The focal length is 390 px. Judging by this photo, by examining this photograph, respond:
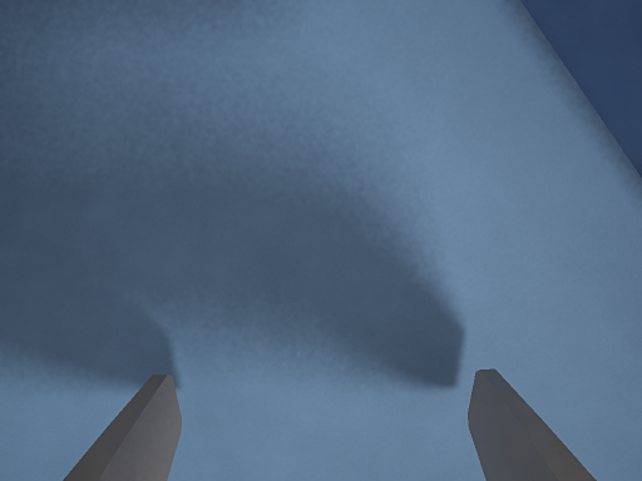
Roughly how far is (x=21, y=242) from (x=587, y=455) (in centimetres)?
16.2

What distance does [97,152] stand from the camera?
0.079 meters

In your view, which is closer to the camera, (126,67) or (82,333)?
(126,67)

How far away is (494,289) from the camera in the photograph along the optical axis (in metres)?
0.092

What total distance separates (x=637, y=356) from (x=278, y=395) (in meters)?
0.094

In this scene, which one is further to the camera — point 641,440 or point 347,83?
point 641,440

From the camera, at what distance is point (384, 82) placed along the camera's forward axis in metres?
0.074

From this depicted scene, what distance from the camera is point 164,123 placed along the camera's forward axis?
0.077 m

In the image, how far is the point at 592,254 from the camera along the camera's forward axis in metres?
0.088

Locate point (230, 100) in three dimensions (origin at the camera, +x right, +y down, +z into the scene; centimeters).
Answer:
(-1.8, -2.7, 7.5)

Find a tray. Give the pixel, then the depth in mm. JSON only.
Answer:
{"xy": [320, 229], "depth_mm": 86}

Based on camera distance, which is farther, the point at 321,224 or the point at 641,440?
the point at 641,440

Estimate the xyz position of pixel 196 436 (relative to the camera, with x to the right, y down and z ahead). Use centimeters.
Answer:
(-3.6, 5.7, 11.2)

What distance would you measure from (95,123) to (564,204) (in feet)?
0.325

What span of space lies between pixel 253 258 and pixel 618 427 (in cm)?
11.4

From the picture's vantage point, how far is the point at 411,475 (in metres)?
0.118

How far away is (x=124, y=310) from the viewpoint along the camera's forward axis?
9.5cm

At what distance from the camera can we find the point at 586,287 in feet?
0.301
